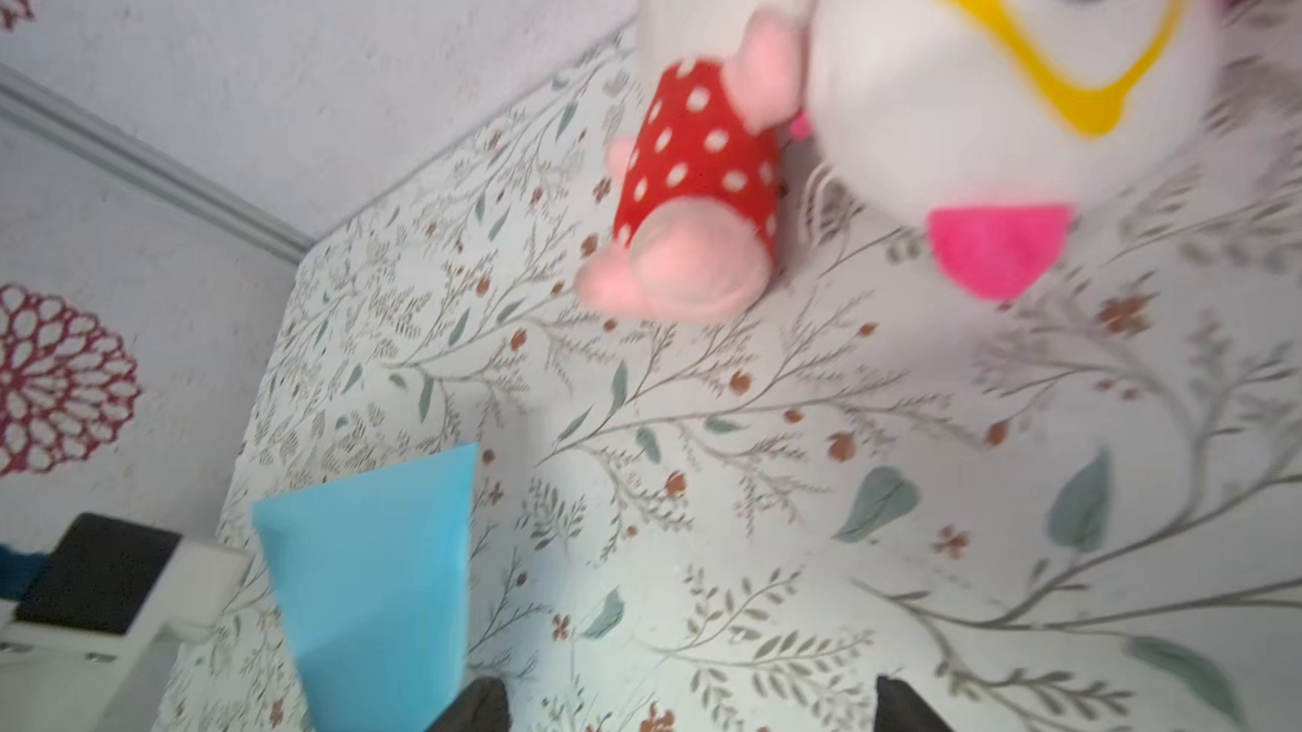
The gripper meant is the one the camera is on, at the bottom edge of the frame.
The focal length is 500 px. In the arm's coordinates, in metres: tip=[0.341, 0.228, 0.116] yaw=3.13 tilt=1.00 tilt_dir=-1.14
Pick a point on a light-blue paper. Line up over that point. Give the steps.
Light-blue paper: pixel (368, 538)
Spot straight below the gripper: (850, 679)
Error right in the picture ≈ -0.163 m
Error up in the picture ≈ 0.048 m
Picture right, in the arm's axes = (cos(yaw), sin(yaw)) = (cos(3.13), sin(3.13)) = (-1.000, 0.012)
Picture up, in the arm's axes = (-sin(yaw), cos(yaw)) = (-0.012, -1.000)
Move = error right * picture right + error up * picture up = -0.163 * (-1.000, 0.012) + 0.048 * (-0.012, -1.000) = (0.162, -0.050) m
New position = tip + move = (0.341, 0.228) + (0.162, -0.050) = (0.503, 0.178) m
Distance to move = sqrt(0.162^2 + (-0.050)^2) = 0.170 m
Lined up already (within 0.02 m)? 0.170 >= 0.02, so no
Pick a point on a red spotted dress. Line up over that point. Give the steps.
Red spotted dress: pixel (697, 156)
Spot straight below the gripper: (850, 679)
Error right in the picture ≈ -0.015 m
Error up in the picture ≈ 0.172 m
Picture right, in the arm's axes = (cos(yaw), sin(yaw)) = (cos(3.13), sin(3.13)) = (-1.000, 0.012)
Picture up, in the arm's axes = (-sin(yaw), cos(yaw)) = (-0.012, -1.000)
Move = error right * picture right + error up * picture up = -0.015 * (-1.000, 0.012) + 0.172 * (-0.012, -1.000) = (0.013, -0.172) m
New position = tip + move = (0.341, 0.228) + (0.013, -0.172) = (0.354, 0.056) m
Distance to move = sqrt(0.013^2 + (-0.172)^2) = 0.172 m
Lined up already (within 0.02 m)? 0.172 >= 0.02, so no
